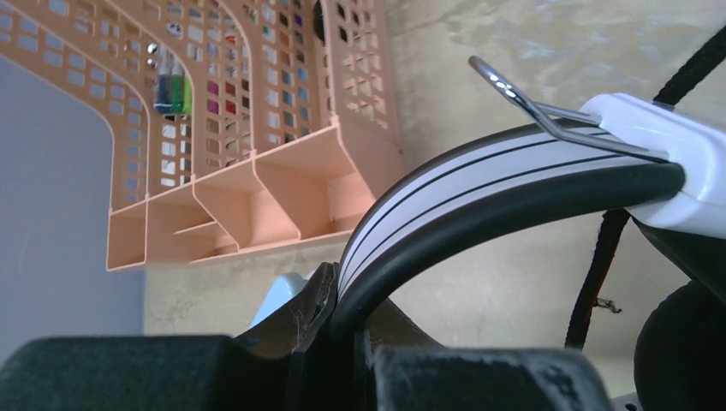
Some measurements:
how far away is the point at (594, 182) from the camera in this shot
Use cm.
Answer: Close to 6.7 centimeters.
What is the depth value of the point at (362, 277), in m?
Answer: Looks like 0.081 meters.
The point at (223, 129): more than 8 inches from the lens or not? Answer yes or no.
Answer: yes
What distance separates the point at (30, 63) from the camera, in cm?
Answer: It's roughly 37.1 centimeters from the lens.
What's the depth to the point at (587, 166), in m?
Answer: Around 0.072 meters.
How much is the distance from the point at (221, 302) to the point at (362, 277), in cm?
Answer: Just about 39.0 centimeters.
